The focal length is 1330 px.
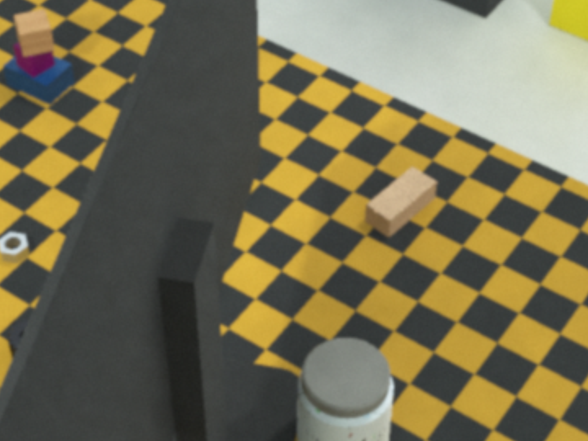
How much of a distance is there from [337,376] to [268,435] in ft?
0.340

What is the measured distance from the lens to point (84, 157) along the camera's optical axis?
1359 millimetres

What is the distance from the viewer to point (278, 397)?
1.149 metres

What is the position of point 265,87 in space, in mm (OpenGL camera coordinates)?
(-31, 143, -1432)

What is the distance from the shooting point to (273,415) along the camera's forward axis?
3.730ft

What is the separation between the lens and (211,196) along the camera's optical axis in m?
1.032

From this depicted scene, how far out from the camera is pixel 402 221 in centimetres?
129.0

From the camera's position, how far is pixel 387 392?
1.060 metres

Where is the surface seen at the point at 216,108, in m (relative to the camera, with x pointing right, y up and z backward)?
(-0.058, 0.084, -1.000)

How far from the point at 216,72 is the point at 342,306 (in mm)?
329

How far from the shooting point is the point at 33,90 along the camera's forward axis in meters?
1.412

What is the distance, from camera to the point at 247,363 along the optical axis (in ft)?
3.850

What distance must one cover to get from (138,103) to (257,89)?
389mm

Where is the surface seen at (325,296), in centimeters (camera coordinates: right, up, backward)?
(3.0, -7.0, -123.8)

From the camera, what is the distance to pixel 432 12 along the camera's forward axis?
2.483 m
